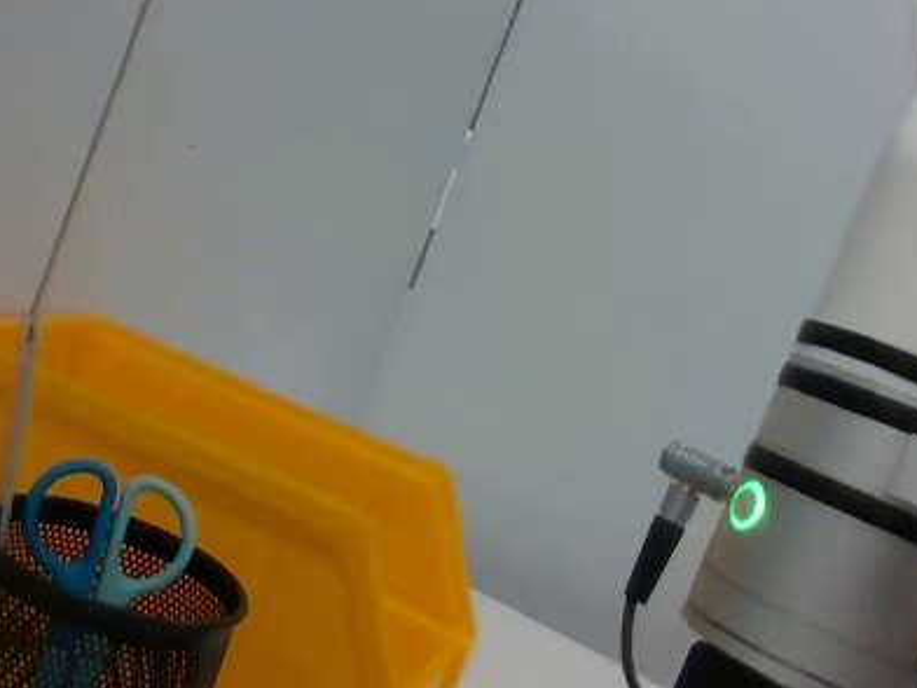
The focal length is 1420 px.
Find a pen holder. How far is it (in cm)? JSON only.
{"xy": [122, 679], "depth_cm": 37.1}
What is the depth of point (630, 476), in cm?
92.3
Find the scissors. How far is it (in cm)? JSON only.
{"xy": [76, 656], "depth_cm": 36.9}
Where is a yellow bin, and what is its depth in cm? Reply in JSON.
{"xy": [335, 527], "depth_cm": 48.0}
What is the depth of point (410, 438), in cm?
96.8
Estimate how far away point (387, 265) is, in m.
0.929
